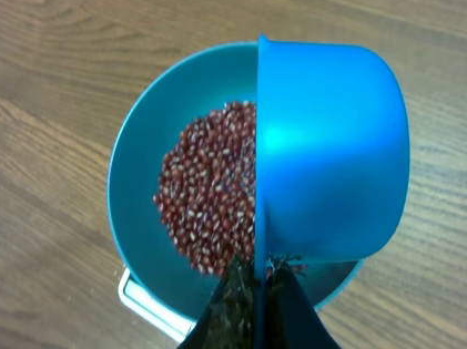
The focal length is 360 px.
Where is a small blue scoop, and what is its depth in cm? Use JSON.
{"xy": [332, 115], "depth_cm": 10.2}
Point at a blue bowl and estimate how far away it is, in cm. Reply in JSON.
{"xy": [211, 79], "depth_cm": 24.8}
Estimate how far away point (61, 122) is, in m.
0.362
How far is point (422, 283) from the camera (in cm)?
26.8
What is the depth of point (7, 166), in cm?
36.6
